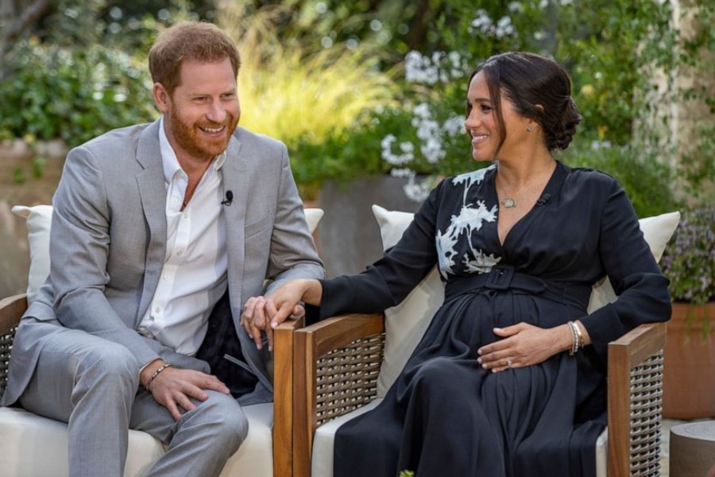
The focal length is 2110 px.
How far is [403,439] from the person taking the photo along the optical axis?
5251mm

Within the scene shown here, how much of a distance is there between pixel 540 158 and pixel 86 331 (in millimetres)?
1372

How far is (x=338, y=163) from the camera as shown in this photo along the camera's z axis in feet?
37.3

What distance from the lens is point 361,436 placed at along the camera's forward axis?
5.39 metres

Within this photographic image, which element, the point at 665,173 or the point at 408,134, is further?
the point at 408,134

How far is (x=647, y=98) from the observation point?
382 inches

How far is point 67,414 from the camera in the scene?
5536 mm

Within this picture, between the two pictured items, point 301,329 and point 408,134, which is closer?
point 301,329

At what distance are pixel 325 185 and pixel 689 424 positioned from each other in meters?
5.80

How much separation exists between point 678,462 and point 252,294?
129 centimetres

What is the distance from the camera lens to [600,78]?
31.5ft

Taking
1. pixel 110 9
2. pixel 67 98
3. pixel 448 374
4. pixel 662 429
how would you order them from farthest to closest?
pixel 110 9 → pixel 67 98 → pixel 662 429 → pixel 448 374

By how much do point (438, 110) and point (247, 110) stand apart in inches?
101

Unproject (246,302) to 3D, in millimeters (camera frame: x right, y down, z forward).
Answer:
(-312, 180, 5930)

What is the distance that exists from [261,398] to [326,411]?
0.35 m

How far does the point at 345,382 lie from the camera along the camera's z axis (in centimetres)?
593

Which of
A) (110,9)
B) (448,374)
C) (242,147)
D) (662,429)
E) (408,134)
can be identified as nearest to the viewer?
(448,374)

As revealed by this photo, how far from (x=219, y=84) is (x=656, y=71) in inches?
169

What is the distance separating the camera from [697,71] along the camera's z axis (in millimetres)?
9264

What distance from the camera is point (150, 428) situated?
217 inches

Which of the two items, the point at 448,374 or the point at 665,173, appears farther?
the point at 665,173

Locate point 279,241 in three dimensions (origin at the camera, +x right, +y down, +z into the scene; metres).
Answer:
(-0.23, 0.01, 6.23)

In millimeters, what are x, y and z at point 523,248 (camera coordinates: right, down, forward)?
(452, 27, 5757)
